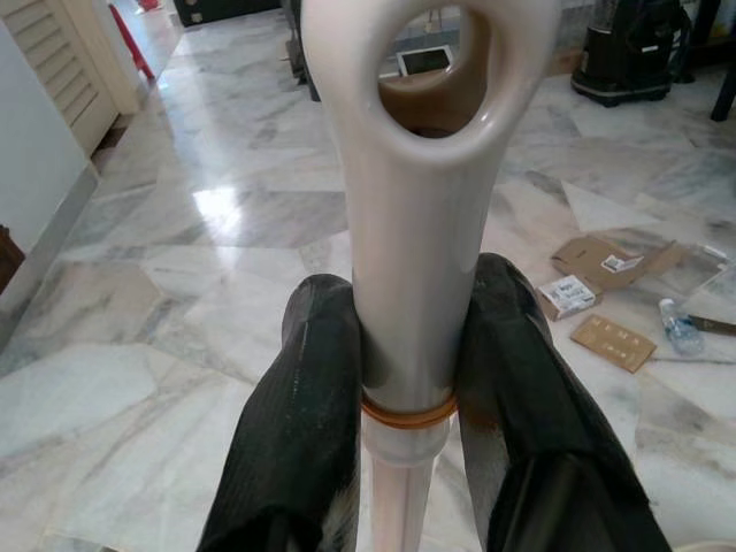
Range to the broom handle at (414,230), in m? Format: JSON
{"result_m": 0.066}

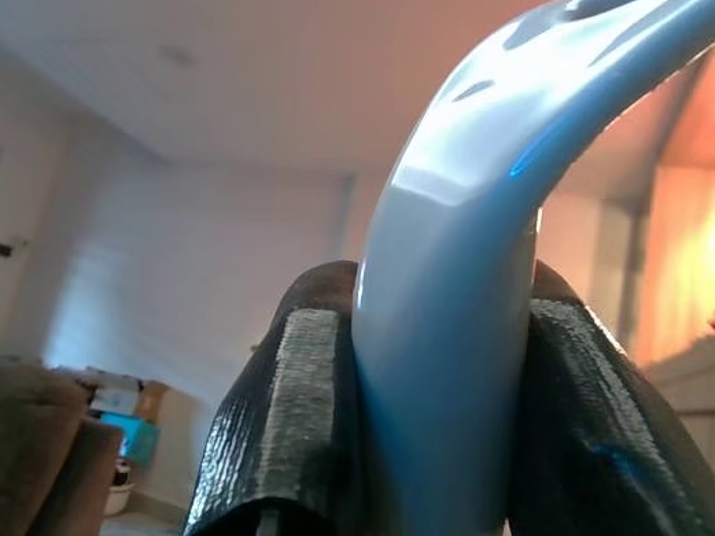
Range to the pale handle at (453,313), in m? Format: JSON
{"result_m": 0.061}

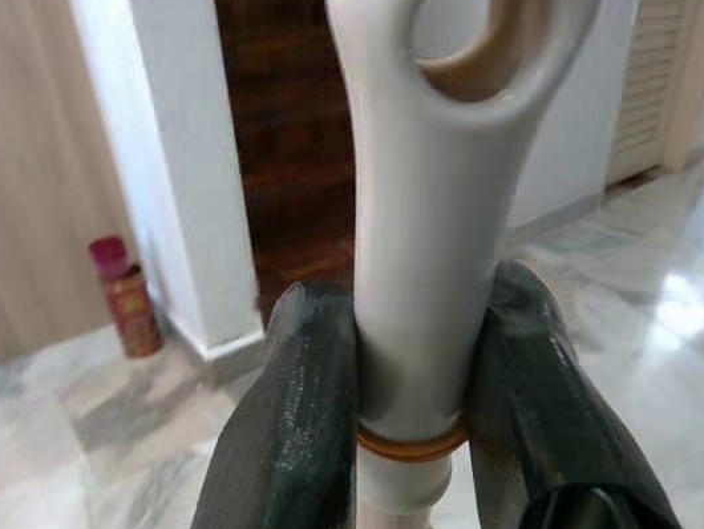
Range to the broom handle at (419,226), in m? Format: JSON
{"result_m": 0.067}

